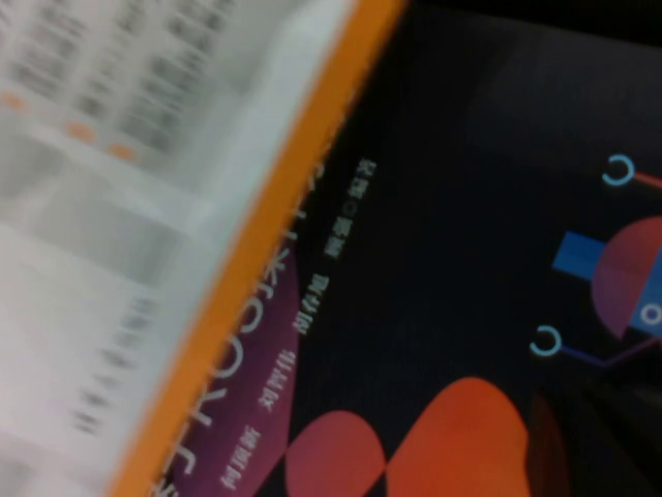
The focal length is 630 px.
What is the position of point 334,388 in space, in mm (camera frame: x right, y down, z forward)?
(1, 30, 148)

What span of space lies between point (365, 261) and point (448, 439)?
4.5 cm

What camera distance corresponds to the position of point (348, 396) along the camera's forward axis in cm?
14.6

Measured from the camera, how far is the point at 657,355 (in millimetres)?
122

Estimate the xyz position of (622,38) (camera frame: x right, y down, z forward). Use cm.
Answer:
(6.3, -4.8, 13.7)

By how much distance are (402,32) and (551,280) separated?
7.3 cm

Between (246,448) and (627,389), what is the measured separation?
0.283 ft

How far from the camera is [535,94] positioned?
14.2 centimetres

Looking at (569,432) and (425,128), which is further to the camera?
(425,128)

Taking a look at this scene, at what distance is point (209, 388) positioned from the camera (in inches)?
6.38

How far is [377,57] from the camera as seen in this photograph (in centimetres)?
16.1

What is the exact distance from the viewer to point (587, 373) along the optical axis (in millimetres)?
126

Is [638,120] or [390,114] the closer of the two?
[638,120]

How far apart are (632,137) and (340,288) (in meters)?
0.07

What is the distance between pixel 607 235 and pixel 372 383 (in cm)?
5.9

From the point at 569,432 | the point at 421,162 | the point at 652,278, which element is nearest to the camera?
the point at 569,432

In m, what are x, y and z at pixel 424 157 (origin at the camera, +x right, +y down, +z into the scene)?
(0.023, -0.025, 0.150)

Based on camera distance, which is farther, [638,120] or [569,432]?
[638,120]

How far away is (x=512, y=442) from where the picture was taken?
0.425ft

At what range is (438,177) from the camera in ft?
0.49

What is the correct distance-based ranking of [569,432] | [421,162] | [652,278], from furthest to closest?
[421,162], [652,278], [569,432]

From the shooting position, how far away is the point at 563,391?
11.0 cm

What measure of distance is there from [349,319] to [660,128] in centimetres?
7.8
